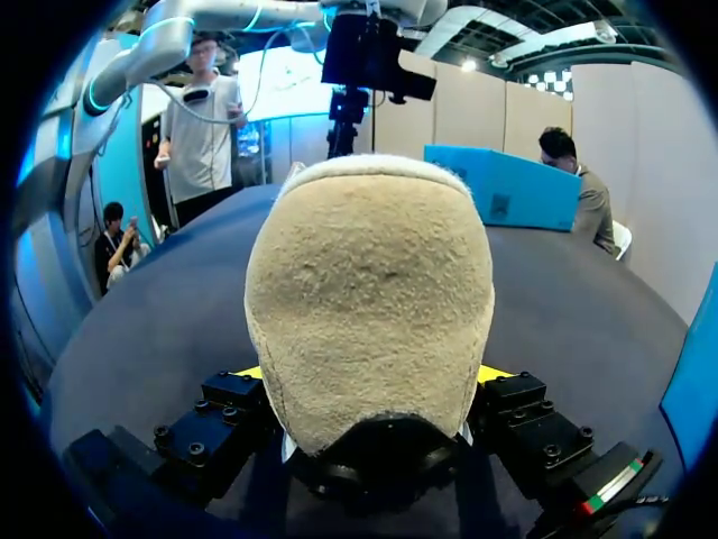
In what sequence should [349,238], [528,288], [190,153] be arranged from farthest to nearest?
1. [190,153]
2. [528,288]
3. [349,238]

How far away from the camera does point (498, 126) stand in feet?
6.116

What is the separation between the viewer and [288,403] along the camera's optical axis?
2.40 inches

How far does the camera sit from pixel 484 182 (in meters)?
0.371

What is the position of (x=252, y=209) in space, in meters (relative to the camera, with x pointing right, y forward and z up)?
(-0.288, 0.492, 0.158)

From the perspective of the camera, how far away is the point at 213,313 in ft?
0.583

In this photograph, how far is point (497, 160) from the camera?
33.8 centimetres

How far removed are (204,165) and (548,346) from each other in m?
1.384

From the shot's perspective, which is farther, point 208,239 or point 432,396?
point 208,239

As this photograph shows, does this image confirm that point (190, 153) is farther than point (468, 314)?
Yes

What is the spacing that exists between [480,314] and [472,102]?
2.584 metres

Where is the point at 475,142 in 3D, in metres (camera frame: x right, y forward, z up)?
(1.010, 1.954, 1.350)

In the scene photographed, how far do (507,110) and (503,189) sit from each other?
2.422 m

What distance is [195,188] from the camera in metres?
0.886

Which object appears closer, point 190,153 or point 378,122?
point 190,153

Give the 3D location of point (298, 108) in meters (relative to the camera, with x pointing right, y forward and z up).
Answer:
(-0.583, 1.417, 1.289)

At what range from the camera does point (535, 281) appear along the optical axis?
0.766ft

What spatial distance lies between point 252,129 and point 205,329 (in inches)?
87.57

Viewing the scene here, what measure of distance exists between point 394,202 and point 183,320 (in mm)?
222

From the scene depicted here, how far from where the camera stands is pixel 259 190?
724 mm

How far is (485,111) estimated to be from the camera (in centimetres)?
178.1

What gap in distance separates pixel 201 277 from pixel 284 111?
1.798m

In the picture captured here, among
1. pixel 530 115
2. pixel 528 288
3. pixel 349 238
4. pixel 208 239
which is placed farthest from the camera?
pixel 530 115
